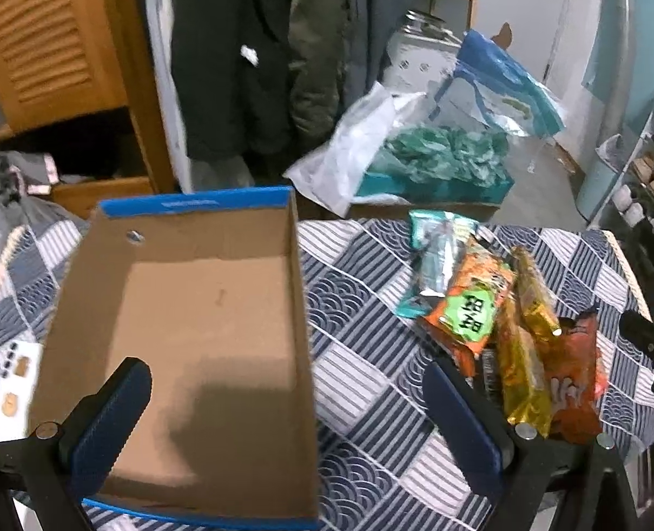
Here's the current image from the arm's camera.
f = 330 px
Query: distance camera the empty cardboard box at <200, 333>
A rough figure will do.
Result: About 34 centimetres.
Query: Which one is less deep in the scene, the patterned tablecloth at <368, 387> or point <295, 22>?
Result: I'd say the patterned tablecloth at <368, 387>.
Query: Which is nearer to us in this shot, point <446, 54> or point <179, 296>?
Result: Point <179, 296>, I think.
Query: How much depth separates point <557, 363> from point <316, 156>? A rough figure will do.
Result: Point <316, 156> is farther by 29 centimetres.
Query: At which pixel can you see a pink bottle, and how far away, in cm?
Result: I don't see any pink bottle in this image.
